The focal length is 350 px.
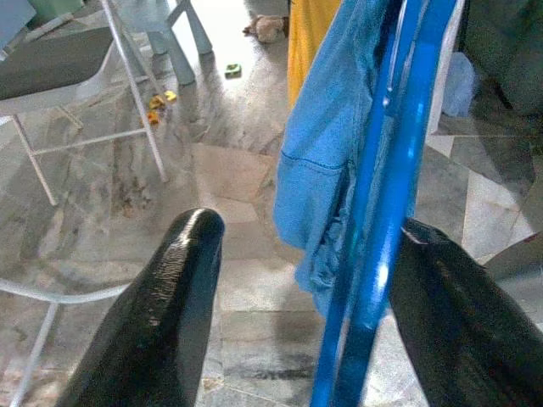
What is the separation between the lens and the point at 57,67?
95.1cm

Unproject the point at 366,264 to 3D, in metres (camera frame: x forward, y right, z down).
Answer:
(0.074, 0.019, 0.013)

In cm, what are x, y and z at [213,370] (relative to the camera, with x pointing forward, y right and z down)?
(81.1, -14.4, 39.7)

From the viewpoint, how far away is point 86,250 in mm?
1053

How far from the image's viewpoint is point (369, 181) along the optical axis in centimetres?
11.6

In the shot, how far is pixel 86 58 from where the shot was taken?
3.167ft

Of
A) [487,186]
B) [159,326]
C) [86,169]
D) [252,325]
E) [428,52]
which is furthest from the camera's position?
[86,169]

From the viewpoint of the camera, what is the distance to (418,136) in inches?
3.03

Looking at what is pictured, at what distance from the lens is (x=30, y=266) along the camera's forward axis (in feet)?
3.443

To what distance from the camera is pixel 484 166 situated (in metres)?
1.059

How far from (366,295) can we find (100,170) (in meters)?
1.357

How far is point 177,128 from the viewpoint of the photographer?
4.413ft

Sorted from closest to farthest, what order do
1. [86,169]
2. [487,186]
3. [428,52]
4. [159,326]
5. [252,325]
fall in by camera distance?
[159,326]
[428,52]
[252,325]
[487,186]
[86,169]

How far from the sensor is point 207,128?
1.324 m

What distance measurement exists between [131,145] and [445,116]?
1.144 metres

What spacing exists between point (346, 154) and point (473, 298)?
9.0 centimetres

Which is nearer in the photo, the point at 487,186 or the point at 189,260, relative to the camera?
the point at 189,260

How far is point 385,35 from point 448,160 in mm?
1096

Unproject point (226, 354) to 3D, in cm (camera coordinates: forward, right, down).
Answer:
(83.0, -11.5, 36.5)

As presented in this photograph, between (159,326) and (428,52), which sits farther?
(428,52)

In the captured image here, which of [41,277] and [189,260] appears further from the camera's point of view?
[41,277]

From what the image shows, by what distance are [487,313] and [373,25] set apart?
10.3cm

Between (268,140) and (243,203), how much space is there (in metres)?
0.290
